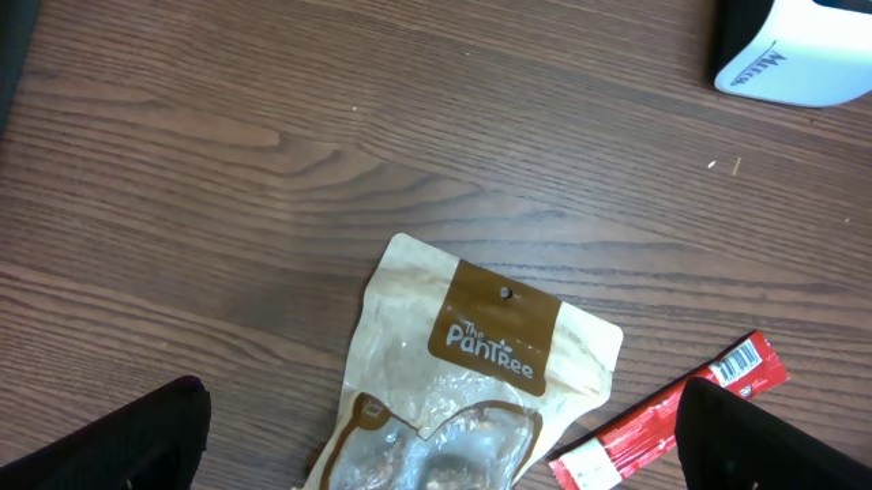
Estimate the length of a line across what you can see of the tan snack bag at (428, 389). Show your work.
Physical size ≈ 13.5 cm
Opposite edges: (346, 360), (559, 437)
Size in the image = √((559 - 346)² + (437 - 360)²) = 226 px
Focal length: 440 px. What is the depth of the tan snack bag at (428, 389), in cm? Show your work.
Depth = focal length · physical size / size in the image = 440 · 13.5 / 226 = 26.3 cm
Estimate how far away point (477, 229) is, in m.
0.283
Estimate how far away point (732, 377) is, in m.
0.273
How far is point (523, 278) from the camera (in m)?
0.281
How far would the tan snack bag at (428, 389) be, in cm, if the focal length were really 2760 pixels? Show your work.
Depth = focal length · physical size / size in the image = 2760 · 13.5 / 226 = 164.9 cm
